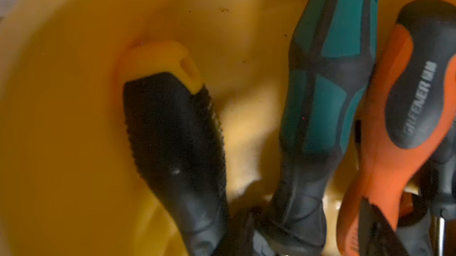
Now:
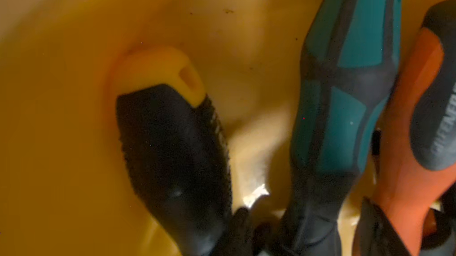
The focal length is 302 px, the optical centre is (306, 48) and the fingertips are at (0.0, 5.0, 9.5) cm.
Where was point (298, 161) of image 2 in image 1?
[287, 143]
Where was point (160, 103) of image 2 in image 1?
[162, 89]
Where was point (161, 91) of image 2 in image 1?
[164, 78]
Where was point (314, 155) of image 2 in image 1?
[300, 136]
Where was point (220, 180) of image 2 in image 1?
[215, 161]
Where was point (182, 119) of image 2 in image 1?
[182, 104]
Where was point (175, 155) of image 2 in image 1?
[175, 136]
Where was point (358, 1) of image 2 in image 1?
[339, 0]
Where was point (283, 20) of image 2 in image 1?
[274, 18]
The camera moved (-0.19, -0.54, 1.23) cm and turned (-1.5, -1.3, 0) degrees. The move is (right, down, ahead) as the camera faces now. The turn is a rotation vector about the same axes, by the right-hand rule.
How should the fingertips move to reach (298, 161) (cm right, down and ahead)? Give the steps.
Same point in image 1: (287, 143)
Lens distortion: small
Corrected for the turn = (287, 143) rotated by (1.5, 1.3, 0) degrees = (294, 134)
Parallax in y = 134 - 161 = -27 px
Pixels from centre = 134 - 48 = 86 px
Depth = (focal length * move down - pixels from centre * move ahead) / parallax = (302 * (-0.54) - 86 * 1.23) / (-27) = (-163.08 - 105.78) / (-27) = -268.86 / (-27) = 10.0 cm
Right of the camera ≈ -0.3 cm
Down from the camera ≈ 3.5 cm
From the fingertips = (right, down, depth) - fingertips = (-0.3, 3.5, 10.0) - (0.0, 5.0, 9.5) = (-0.3, -1.5, 0.5) cm
Is that point where the fingertips would close? maybe
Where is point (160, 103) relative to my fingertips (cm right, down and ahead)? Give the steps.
Same point in image 1: (162, 89)
Lens distortion: small
Corrected for the turn = (162, 89) rotated by (1.5, 1.3, 0) degrees = (171, 81)
Parallax in y = 81 - 103 = -22 px
Pixels from centre = 81 - 48 = 33 px
Depth = (focal length * move down - pixels from centre * move ahead) / parallax = (302 * (-0.54) - 33 * 1.23) / (-22) = (-163.08 - 40.59) / (-22) = -203.67 / (-22) = 9.3 cm
Right of the camera = (x - centre x) * depth / focal length = (160 - 306) * 9.3 / 302 = -4.5 cm
Down from the camera = (y - centre y) * depth / focal length = (103 - 48) * 9.3 / 302 = 1.7 cm
From the fingertips = (right, down, depth) - fingertips = (-4.5, 1.7, 9.3) - (0.0, 5.0, 9.5) = (-4.5, -3.3, -0.2) cm
Is that point where the fingertips would close? no
